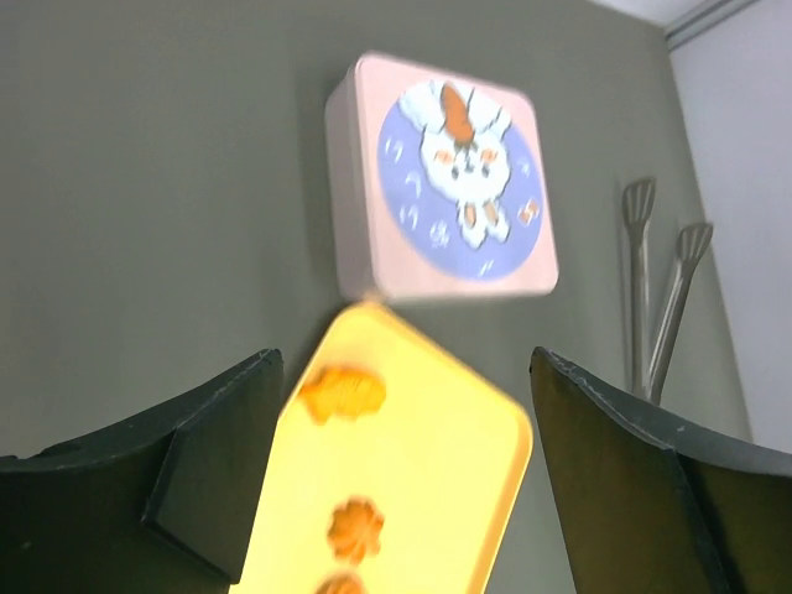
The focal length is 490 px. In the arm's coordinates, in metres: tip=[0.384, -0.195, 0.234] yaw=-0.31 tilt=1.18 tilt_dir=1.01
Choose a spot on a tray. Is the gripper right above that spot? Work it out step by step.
Tray: pixel (438, 458)
Spot straight below the gripper: (246, 390)
Error right in the picture ≈ 0.159 m
Error up in the picture ≈ -0.050 m
Picture right, in the arm's axes = (cos(yaw), sin(yaw)) = (cos(-0.31), sin(-0.31)) = (0.952, -0.305)
Picture up, in the arm's axes = (-sin(yaw), cos(yaw)) = (0.305, 0.952)
Move = error right × picture right + error up × picture up = 0.159 × (0.952, -0.305) + (-0.050) × (0.305, 0.952) = (0.136, -0.096) m
New position = tip + move = (0.384, -0.195) + (0.136, -0.096) = (0.520, -0.291) m
Length of the move = √(0.136² + (-0.096)²) = 0.166 m
Lined up (within 0.02 m)? 0.166 ≥ 0.02, so no
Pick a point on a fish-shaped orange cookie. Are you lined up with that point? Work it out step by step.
Fish-shaped orange cookie: pixel (348, 392)
Spot straight below the gripper: (246, 390)
Error right in the picture ≈ 0.069 m
Error up in the picture ≈ 0.000 m
Picture right, in the arm's axes = (cos(yaw), sin(yaw)) = (cos(-0.31), sin(-0.31)) = (0.952, -0.305)
Picture up, in the arm's axes = (-sin(yaw), cos(yaw)) = (0.305, 0.952)
Move = error right × picture right + error up × picture up = 0.069 × (0.952, -0.305) + 0.000 × (0.305, 0.952) = (0.066, -0.021) m
New position = tip + move = (0.384, -0.195) + (0.066, -0.021) = (0.450, -0.216) m
Length of the move = √(0.066² + (-0.021)²) = 0.069 m
Lined up (within 0.02 m)? 0.069 ≥ 0.02, so no
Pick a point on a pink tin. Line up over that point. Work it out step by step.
Pink tin: pixel (441, 209)
Spot straight below the gripper: (246, 390)
Error right in the picture ≈ 0.117 m
Error up in the picture ≈ 0.133 m
Picture right, in the arm's axes = (cos(yaw), sin(yaw)) = (cos(-0.31), sin(-0.31)) = (0.952, -0.305)
Picture up, in the arm's axes = (-sin(yaw), cos(yaw)) = (0.305, 0.952)
Move = error right × picture right + error up × picture up = 0.117 × (0.952, -0.305) + 0.133 × (0.305, 0.952) = (0.152, 0.091) m
New position = tip + move = (0.384, -0.195) + (0.152, 0.091) = (0.536, -0.104) m
Length of the move = √(0.152² + 0.091²) = 0.177 m
Lined up before moving (within 0.02 m)? 0.177 ≥ 0.02, so no
